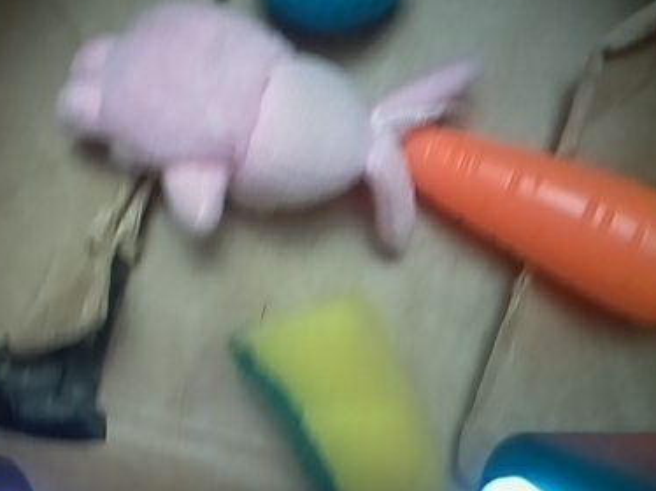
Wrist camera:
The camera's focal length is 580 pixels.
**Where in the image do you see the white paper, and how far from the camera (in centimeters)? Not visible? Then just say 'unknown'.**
unknown

